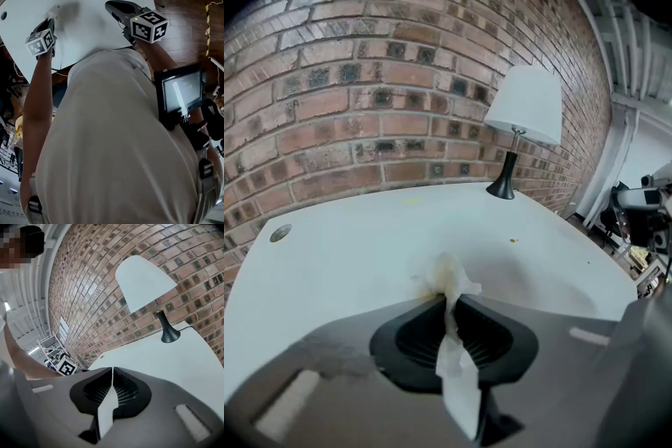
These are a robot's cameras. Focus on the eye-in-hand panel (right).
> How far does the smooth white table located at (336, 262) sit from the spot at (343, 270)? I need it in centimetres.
2.2 centimetres
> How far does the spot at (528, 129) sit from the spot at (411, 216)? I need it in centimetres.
31.5 centimetres
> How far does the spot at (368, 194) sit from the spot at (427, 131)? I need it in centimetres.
22.4 centimetres
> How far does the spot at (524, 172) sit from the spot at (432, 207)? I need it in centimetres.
56.7 centimetres
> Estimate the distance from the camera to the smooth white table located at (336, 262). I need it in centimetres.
15.0 centimetres
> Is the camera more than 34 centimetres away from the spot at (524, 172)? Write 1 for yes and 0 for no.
1
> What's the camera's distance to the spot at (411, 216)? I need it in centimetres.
25.7 centimetres
